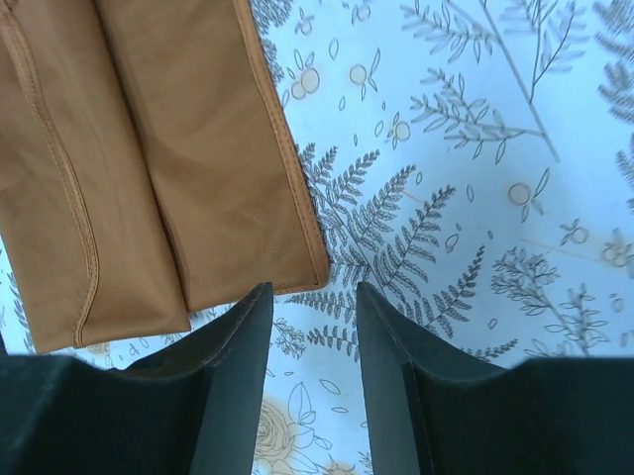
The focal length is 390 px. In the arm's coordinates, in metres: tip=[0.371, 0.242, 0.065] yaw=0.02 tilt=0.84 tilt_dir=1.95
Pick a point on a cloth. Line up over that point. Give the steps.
Cloth: at (480, 109)
Going straight down, the gripper lands at: (350, 271)
Gap right in the image ≈ 0.056 m
Gap up in the image ≈ 0.072 m
Image right, in the arm's axes = (cos(yaw), sin(yaw)) = (cos(0.02), sin(0.02)) = (1.000, 0.020)
Image up, in the arm's axes = (-sin(yaw), cos(yaw)) = (-0.020, 1.000)
Move = gap right · image right + gap up · image up = 0.056 · (1.000, 0.020) + 0.072 · (-0.020, 1.000) = (0.055, 0.073) m
Target = tip + move = (0.371, 0.242) + (0.055, 0.073) = (0.426, 0.315) m
Length of the move = √(0.055² + 0.073²) = 0.091 m
Lined up to begin with (within 0.02 m)? 0.091 ≥ 0.02, so no
